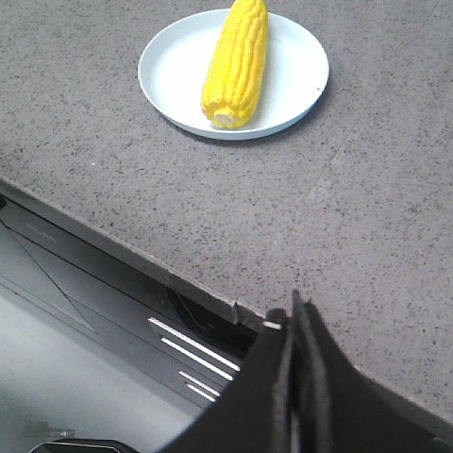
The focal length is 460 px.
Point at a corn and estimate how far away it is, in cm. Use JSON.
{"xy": [233, 84], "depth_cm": 40.2}
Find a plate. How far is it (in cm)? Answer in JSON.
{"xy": [176, 57], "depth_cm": 48.3}
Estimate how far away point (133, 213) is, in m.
0.377
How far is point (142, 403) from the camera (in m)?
1.066
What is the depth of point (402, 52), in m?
0.508
